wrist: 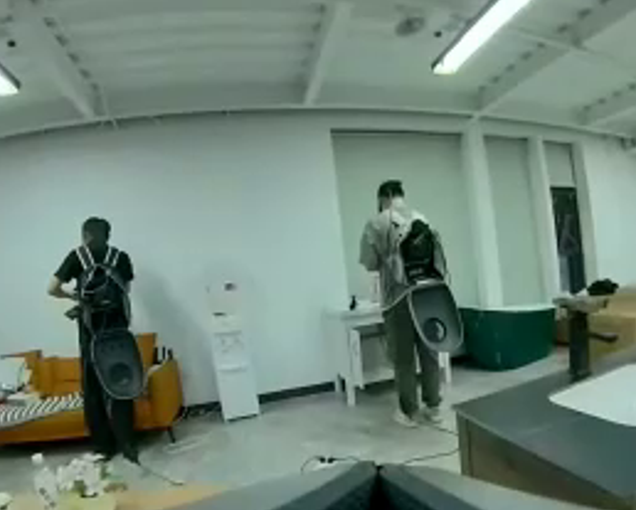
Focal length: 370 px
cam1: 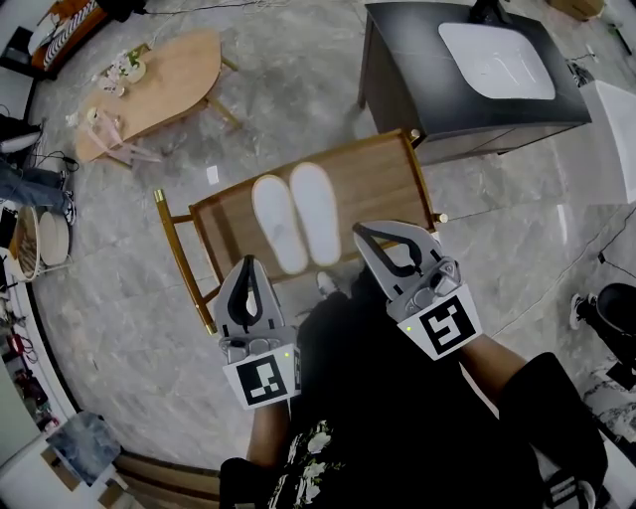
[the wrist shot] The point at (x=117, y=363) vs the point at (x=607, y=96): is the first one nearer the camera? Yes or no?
Yes.
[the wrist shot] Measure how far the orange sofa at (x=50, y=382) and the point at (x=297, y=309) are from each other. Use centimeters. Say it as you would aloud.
Two hundred twenty-two centimetres.
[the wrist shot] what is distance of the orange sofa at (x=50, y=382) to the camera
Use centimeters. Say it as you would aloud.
Two hundred seventy-three centimetres.
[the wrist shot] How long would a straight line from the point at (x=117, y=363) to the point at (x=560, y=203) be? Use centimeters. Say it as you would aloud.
Four hundred ninety-one centimetres.
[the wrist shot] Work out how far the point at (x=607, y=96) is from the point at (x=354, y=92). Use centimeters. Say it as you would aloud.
Two hundred ninety-seven centimetres.
